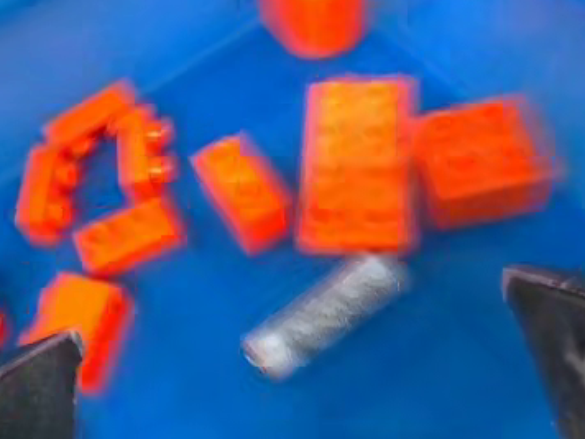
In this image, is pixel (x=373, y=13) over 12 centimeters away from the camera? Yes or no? yes
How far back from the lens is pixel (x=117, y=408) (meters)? 0.187 meters
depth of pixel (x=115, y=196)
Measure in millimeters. 231 millimeters
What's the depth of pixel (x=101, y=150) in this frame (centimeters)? 24.0 centimeters
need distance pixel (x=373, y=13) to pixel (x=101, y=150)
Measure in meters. 0.114 meters
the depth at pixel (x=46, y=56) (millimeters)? 228 millimeters
